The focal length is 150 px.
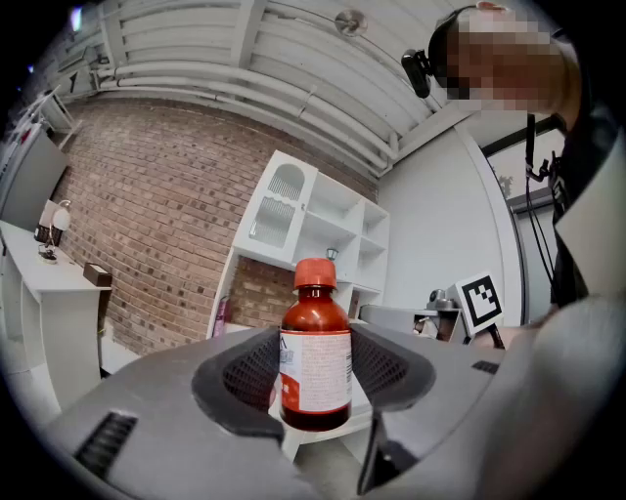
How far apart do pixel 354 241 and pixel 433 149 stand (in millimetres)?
1361

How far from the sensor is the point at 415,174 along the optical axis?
4.117 feet

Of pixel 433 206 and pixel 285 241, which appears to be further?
pixel 433 206

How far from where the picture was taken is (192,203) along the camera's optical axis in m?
0.845

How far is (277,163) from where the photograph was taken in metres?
0.809

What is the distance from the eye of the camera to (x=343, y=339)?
95 mm

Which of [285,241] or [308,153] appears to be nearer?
[285,241]

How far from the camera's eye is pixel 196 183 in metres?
0.870

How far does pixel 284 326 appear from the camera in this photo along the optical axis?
0.332 ft

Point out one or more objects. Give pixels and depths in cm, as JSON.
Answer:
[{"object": "small brown bottle", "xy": [315, 361], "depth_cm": 8.5}]

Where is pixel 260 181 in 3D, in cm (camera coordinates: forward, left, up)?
(75.0, 29.3, 38.0)

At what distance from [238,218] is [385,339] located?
3.623 feet

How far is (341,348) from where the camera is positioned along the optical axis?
9.4cm

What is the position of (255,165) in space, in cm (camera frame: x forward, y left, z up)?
(109.1, 48.3, 70.4)

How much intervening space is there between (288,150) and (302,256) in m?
1.037

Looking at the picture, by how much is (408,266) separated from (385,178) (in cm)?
117.2

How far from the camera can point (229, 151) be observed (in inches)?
39.69

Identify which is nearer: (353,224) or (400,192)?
(353,224)
